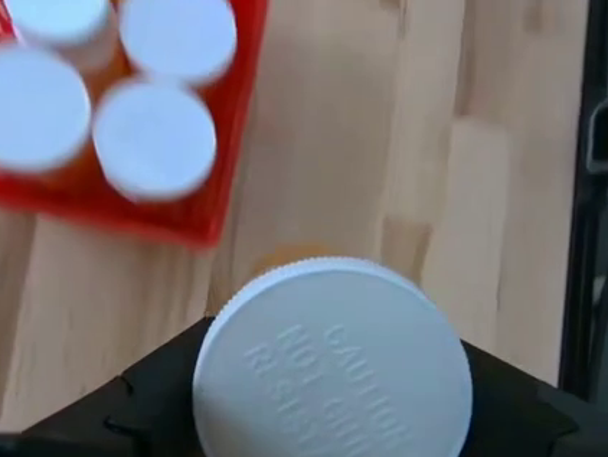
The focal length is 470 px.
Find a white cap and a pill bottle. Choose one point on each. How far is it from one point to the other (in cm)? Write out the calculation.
White cap: pixel (330, 384), depth ≈ 7.4 cm
Pill bottle: pixel (20, 107), depth ≈ 16.2 cm
Difference in the image plane ≈ 12.3 cm
Depth difference = 16.2 - 7.4 = 8.8 cm
Distance = sqrt(difference in the image plane^2 + depth difference^2) = sqrt(12.3^2 + 8.8^2) = 15.1 cm
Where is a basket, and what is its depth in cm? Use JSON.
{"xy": [183, 222], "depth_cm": 20.6}
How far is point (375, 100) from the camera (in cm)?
27.4
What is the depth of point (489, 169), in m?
0.290
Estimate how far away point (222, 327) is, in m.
0.074
